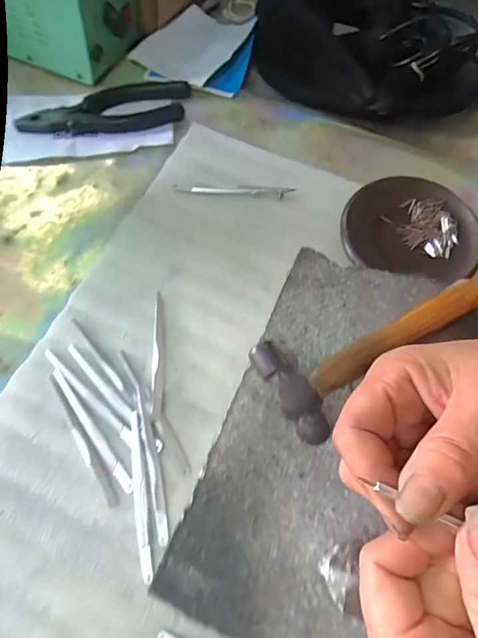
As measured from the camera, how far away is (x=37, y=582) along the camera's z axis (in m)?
0.27

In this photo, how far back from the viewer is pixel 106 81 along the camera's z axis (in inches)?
18.19

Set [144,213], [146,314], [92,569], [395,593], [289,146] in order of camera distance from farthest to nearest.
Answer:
1. [289,146]
2. [144,213]
3. [146,314]
4. [92,569]
5. [395,593]

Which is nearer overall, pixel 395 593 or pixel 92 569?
pixel 395 593

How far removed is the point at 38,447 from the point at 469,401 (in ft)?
0.87

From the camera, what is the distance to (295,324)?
0.28 meters

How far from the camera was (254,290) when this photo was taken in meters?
0.35

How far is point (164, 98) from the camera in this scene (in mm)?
435

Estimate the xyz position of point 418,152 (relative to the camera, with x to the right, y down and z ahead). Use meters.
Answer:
(0.177, -0.164, 0.429)

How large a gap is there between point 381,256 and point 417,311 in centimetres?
10.2

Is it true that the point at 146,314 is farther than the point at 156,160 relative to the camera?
No

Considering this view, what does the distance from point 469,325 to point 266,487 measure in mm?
164

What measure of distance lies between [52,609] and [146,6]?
54.0cm

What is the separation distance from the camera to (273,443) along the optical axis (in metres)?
0.25

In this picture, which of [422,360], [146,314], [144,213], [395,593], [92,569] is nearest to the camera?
[395,593]

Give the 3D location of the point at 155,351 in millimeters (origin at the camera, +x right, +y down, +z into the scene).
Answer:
(-63, 24, 329)

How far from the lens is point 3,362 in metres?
0.33

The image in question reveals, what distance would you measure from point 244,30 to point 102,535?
51.5 centimetres

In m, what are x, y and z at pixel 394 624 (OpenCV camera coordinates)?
(0.055, 0.108, 0.154)

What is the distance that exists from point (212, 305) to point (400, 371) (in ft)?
0.60

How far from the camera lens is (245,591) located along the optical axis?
0.22 m

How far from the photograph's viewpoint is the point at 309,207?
0.39 meters

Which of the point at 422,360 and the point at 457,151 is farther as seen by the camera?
the point at 457,151
